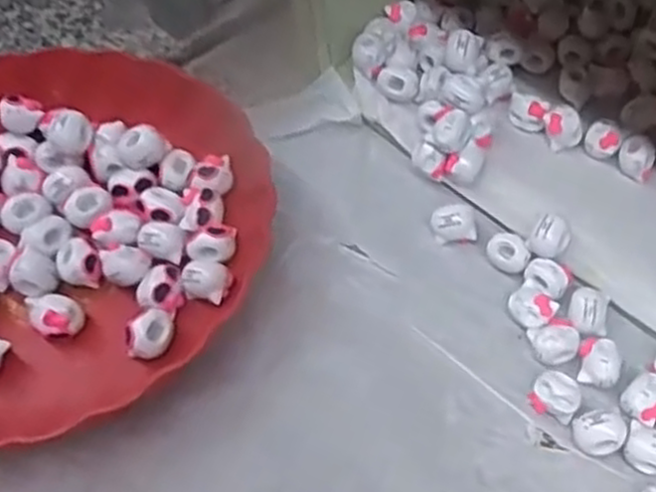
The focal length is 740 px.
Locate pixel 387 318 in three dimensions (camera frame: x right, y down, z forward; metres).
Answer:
(0.034, 0.040, 0.407)

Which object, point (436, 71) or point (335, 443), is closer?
point (335, 443)

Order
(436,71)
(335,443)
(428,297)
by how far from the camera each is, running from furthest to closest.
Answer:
(436,71), (428,297), (335,443)

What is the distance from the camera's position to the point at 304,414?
1.237ft

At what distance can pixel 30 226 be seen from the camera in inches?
17.57

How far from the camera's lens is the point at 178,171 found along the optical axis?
46.5 centimetres

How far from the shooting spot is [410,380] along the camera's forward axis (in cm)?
38.4

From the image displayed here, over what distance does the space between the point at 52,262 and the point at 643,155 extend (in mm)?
338

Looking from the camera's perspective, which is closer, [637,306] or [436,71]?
[637,306]

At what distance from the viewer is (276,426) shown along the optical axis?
0.374 m

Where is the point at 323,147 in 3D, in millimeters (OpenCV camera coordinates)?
(0, -62, 488)

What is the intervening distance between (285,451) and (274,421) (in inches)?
0.67

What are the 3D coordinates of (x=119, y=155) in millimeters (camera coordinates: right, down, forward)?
(-116, -51, 465)

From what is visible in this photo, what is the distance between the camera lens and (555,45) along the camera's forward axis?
487mm

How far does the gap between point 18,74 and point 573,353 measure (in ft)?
1.181

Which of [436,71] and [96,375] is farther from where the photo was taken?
[436,71]

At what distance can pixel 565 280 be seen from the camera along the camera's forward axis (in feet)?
1.299

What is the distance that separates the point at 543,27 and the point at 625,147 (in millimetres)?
112

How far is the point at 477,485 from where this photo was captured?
13.89 inches

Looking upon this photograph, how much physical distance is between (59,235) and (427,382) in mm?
219

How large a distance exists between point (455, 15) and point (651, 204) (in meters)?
0.186

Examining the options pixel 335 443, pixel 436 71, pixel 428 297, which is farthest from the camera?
pixel 436 71

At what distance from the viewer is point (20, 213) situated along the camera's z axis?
450 mm
